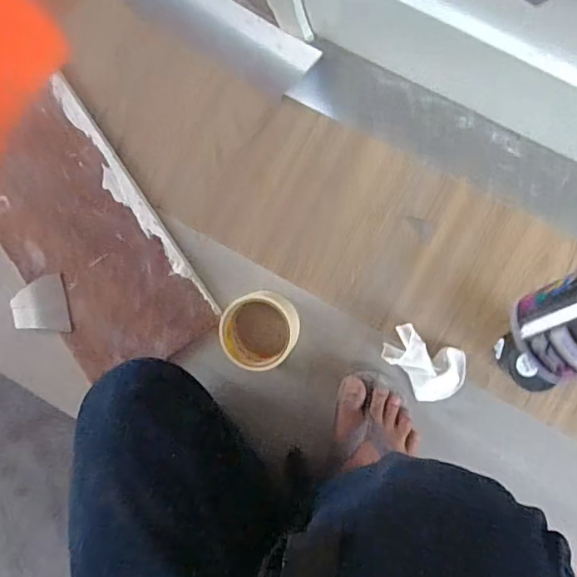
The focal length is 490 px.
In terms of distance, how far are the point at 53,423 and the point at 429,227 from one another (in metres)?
0.575

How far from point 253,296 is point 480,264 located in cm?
28.4

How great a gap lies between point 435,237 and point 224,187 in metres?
0.277

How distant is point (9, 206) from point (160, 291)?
23.3 centimetres

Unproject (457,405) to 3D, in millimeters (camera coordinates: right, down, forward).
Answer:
(214, 144, 615)

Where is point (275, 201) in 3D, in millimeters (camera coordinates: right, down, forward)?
(-15, -115, 629)

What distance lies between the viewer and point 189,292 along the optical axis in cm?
64.6

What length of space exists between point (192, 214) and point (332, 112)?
0.736 feet

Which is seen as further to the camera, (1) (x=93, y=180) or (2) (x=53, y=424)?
(2) (x=53, y=424)

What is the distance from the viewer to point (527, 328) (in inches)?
13.17

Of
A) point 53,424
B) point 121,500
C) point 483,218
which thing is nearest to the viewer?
point 121,500

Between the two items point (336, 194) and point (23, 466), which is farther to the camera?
point (23, 466)

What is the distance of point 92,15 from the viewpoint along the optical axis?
0.628 meters

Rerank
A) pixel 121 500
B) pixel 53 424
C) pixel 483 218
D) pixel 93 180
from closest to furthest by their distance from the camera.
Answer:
pixel 121 500 < pixel 483 218 < pixel 93 180 < pixel 53 424

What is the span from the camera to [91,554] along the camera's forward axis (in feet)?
1.648

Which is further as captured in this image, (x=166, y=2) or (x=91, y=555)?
(x=166, y=2)

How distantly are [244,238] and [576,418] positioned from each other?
18.24 inches

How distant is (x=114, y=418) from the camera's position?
1.694 ft

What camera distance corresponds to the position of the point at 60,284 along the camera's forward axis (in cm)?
67.2

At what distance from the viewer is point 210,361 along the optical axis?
643 mm

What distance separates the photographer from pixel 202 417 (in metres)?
0.566

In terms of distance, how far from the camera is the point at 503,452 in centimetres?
60.9

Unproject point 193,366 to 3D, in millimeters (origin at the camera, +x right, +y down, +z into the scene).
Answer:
(-120, 97, 649)
